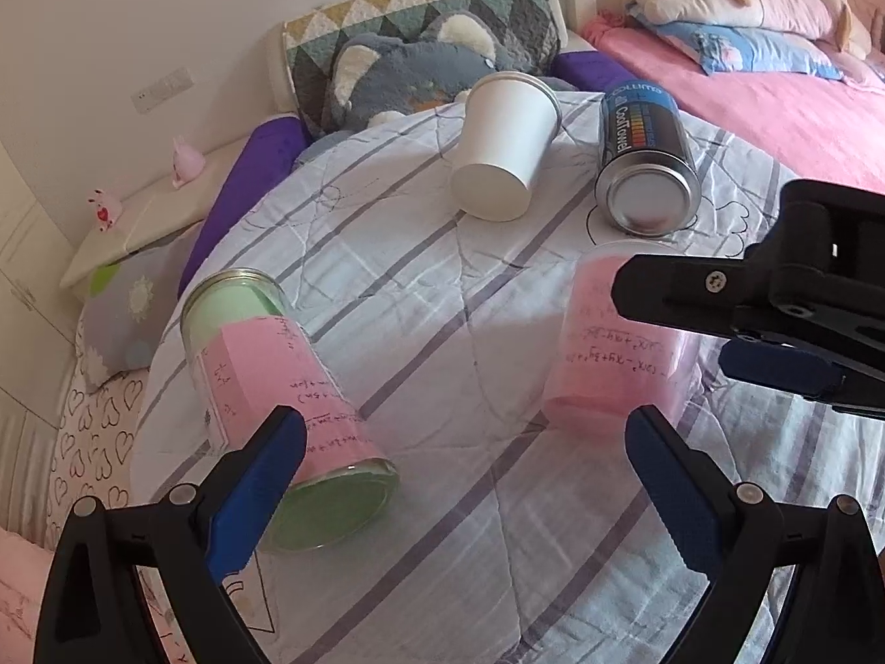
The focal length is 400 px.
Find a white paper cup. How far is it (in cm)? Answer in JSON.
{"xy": [505, 147], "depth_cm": 23.5}
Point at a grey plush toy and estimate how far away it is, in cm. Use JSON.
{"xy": [407, 68], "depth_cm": 74.9}
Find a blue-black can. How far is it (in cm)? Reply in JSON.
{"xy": [645, 160], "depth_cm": 19.5}
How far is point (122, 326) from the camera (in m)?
0.775
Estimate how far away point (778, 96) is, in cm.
61.2
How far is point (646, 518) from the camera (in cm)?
13.7
